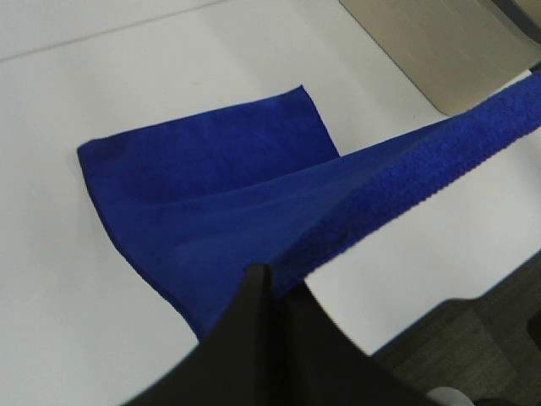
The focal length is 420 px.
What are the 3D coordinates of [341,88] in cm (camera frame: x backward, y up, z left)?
(-63.5, 14.6, -11.0)

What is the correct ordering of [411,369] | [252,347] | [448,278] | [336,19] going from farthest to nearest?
[411,369]
[336,19]
[448,278]
[252,347]

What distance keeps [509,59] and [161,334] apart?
540 mm

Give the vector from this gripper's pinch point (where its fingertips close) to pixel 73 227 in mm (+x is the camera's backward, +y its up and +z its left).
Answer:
(-347, -16, 217)

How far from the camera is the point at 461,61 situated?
0.59 metres

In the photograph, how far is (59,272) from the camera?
44.7cm

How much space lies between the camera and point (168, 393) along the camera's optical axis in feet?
0.20

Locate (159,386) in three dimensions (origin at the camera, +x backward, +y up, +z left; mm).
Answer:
(-64, -31, 17)

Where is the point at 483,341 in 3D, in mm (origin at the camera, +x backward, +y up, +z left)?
(-1428, -532, -726)

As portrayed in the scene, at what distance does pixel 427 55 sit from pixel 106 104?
0.47 m

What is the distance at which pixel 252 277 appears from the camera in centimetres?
10.6

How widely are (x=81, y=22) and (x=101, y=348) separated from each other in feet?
1.40

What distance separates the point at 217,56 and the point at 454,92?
0.36m

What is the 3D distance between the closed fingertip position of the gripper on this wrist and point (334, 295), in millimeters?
405

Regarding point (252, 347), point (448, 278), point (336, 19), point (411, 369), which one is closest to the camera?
point (252, 347)

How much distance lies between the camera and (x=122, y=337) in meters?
0.43

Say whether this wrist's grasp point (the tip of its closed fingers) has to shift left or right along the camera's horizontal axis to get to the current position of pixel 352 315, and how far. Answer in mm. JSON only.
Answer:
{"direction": "right", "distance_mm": 100}

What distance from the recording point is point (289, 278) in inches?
4.06

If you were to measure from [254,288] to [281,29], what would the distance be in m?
0.62

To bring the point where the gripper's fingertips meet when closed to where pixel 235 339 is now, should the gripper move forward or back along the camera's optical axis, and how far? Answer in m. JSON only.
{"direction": "back", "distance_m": 0.042}

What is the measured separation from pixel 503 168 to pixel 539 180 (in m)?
0.06

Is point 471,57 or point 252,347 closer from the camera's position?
point 252,347

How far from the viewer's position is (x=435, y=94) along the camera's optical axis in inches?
25.98

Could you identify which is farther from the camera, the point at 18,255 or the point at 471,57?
the point at 471,57

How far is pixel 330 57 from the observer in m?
0.66

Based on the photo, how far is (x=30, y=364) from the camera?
0.41m
